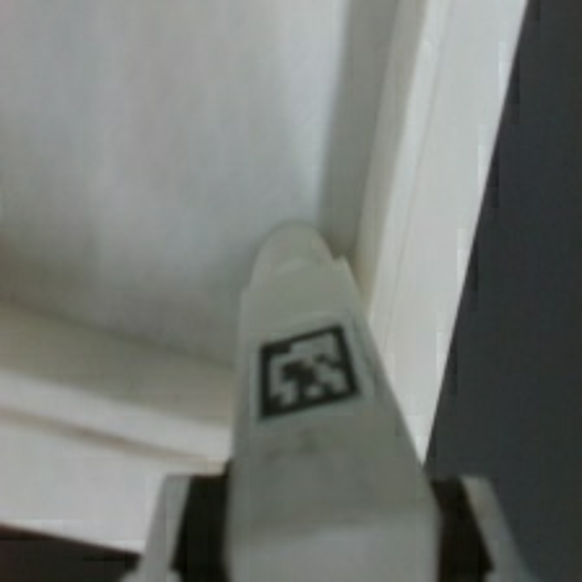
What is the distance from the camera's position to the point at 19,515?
12.9 centimetres

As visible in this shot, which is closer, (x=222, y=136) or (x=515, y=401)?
(x=222, y=136)

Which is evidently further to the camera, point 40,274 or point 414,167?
point 40,274

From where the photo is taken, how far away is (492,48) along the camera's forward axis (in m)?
0.114

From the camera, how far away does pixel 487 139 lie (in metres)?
0.119

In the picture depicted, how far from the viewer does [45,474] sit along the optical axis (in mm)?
127

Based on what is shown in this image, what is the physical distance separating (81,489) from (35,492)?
0.014m

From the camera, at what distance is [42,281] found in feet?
0.463

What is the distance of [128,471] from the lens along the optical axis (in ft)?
0.426

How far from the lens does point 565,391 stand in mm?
172

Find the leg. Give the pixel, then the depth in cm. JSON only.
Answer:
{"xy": [313, 391], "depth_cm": 7.7}

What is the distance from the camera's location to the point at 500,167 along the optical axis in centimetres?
15.1

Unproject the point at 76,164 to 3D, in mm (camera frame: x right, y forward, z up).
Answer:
(-72, 135, 22)

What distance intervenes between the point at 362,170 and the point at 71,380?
0.102 m

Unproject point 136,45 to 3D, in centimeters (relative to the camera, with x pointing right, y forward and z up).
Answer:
(-5.0, 13.0, 4.3)

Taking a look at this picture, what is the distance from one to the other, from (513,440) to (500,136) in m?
0.074

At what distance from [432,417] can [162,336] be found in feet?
0.313

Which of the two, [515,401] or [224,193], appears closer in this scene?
[224,193]
